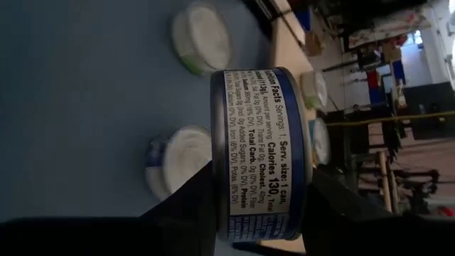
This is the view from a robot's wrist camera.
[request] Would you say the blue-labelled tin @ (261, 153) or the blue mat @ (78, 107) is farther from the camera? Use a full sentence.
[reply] Given the blue-labelled tin @ (261, 153) and the blue mat @ (78, 107), the farther one from the lens is the blue mat.
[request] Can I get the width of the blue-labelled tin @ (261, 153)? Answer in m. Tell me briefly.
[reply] For the blue-labelled tin @ (261, 153), the width is 0.034m.
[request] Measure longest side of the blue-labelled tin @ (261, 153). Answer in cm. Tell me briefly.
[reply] Tip to tip, the blue-labelled tin @ (261, 153) measures about 6.8cm.
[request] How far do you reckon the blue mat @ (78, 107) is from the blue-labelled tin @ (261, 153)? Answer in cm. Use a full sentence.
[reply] A string stretched from the blue mat @ (78, 107) to the blue-labelled tin @ (261, 153) would measure 17.1cm.
